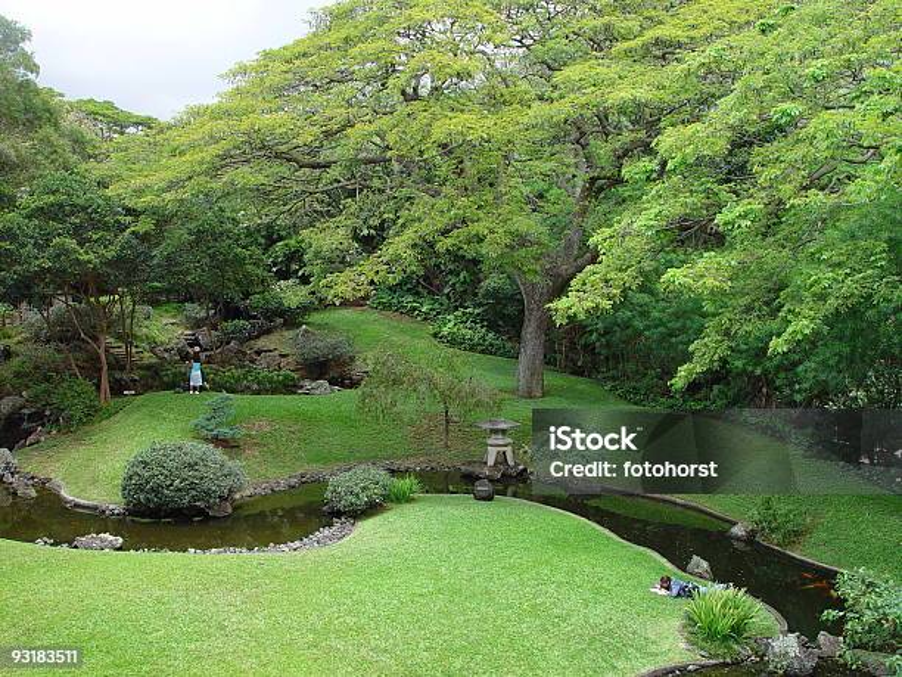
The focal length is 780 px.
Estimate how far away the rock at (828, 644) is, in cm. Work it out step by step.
Endpoints: (826, 631), (826, 656)
Real size ~ 26.4 cm
Size in pixels = 656 - 631 = 25 px
Distance from the camera = focal length * real size / size in pixels = 780 * 26.4 / 25 = 823.7 cm
